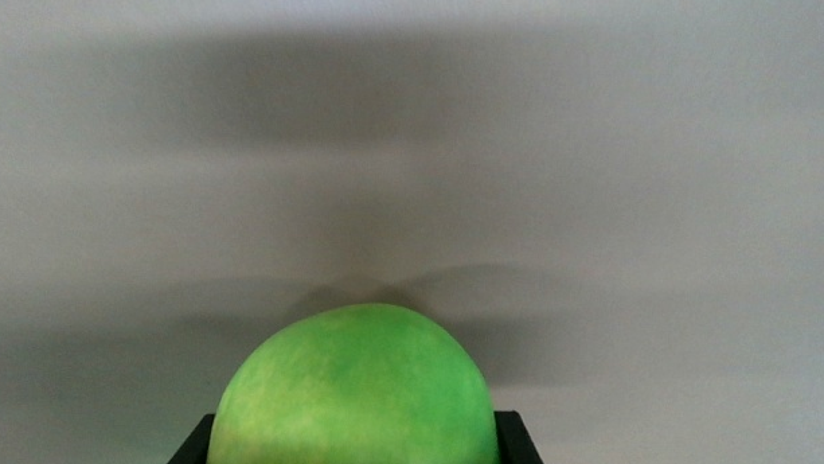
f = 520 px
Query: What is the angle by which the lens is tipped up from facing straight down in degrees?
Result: ~27°
